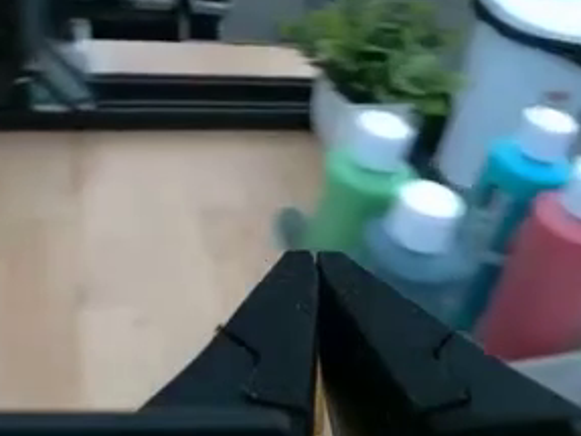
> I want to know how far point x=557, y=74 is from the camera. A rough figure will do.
189 cm.
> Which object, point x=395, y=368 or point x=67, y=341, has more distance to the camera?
Point x=67, y=341.
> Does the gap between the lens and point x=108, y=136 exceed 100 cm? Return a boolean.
False
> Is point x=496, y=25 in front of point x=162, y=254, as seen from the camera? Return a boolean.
False
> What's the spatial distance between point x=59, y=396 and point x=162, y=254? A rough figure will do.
13 cm.
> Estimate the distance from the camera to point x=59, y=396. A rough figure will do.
37 cm.
